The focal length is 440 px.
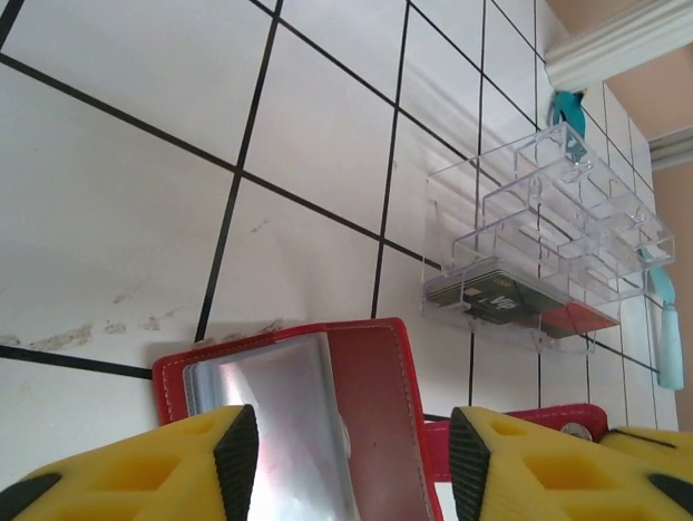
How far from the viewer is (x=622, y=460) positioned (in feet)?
0.222

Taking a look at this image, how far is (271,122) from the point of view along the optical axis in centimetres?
23.4

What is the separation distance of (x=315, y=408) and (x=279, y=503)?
42 mm

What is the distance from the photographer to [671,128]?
0.738 m

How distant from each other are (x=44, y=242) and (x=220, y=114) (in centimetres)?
9.8

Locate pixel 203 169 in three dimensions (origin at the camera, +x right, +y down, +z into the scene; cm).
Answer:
(-6.6, -4.2, 20.3)

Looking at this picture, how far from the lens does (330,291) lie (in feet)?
0.788

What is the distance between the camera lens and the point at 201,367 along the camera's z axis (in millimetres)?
175

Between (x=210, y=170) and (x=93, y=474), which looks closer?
(x=93, y=474)

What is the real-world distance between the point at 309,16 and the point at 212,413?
0.828ft

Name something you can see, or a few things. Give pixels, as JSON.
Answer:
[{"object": "card holder", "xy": [377, 386]}, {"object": "clear box", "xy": [549, 209]}]

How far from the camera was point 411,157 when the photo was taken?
30.8 cm

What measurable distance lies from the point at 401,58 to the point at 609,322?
0.871 feet

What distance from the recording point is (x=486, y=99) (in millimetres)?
393

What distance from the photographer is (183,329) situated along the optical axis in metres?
0.185

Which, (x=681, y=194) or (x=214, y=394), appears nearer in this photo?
(x=214, y=394)

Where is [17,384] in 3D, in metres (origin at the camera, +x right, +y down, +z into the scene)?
(-0.110, 0.041, 0.146)

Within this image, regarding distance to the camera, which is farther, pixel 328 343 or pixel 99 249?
pixel 328 343
